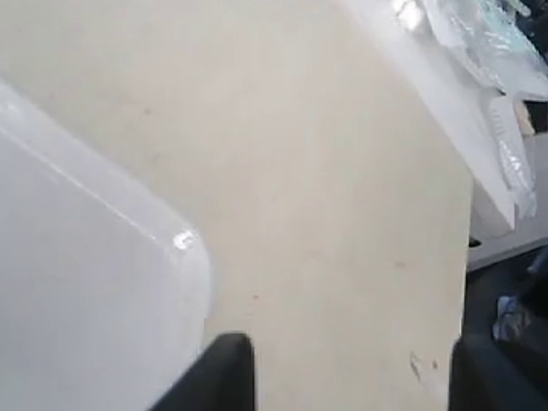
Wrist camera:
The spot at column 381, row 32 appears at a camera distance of 73.9 cm.
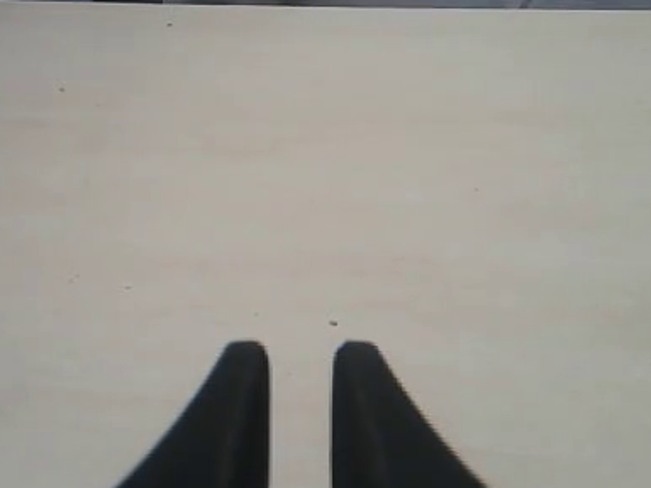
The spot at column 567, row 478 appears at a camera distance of 31.7 cm.
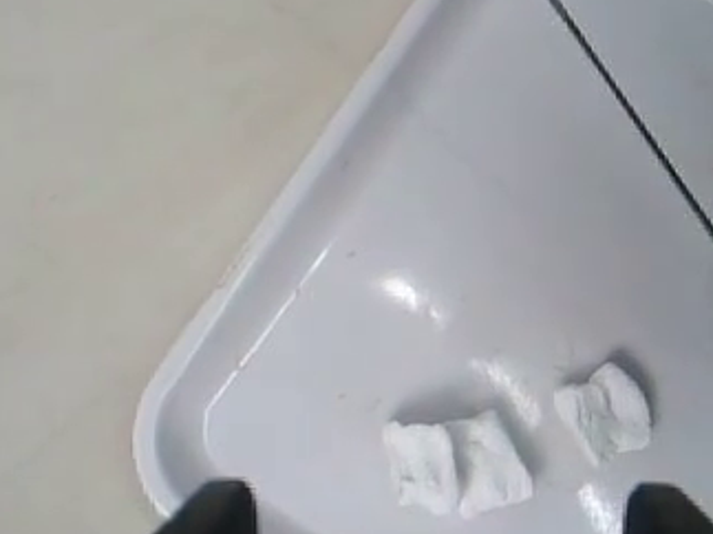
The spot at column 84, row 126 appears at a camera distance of 33.5 cm.
